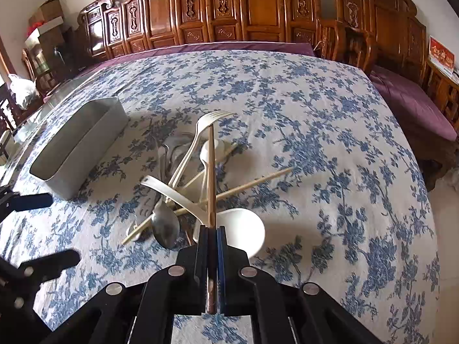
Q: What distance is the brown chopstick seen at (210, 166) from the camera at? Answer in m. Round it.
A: 0.18 m
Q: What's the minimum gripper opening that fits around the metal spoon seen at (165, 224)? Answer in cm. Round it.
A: 3 cm
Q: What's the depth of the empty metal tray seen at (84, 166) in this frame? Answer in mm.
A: 270 mm
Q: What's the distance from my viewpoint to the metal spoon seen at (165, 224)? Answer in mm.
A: 204 mm
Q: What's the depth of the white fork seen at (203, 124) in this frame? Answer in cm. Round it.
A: 22 cm
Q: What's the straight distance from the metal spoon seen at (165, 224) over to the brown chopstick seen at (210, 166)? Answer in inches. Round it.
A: 3 in
